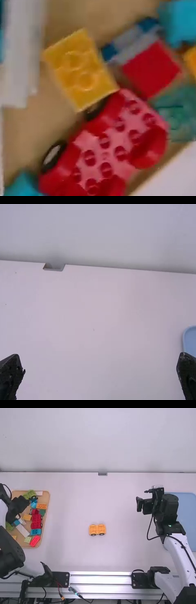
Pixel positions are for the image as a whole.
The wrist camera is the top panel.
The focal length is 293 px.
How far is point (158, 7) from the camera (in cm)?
22.5
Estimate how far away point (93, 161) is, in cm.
20.9
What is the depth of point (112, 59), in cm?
20.7
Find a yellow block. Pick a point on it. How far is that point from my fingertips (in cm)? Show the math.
Where the fingertips would meet: pixel (119, 182), depth ~ 9.5 cm
Yellow block: pixel (80, 69), depth ~ 19.7 cm
Ahead = object depth - fingertip depth = 19.7 - 9.5 = 10.2 cm
Right of the fingertips ~ -2.6 cm
Down from the fingertips ~ -3.9 cm
Total distance = sqrt(ahead**2 + right**2 + down**2) = sqrt(10.2**2 + (-2.6)**2 + (-3.9)**2) = 11.2 cm
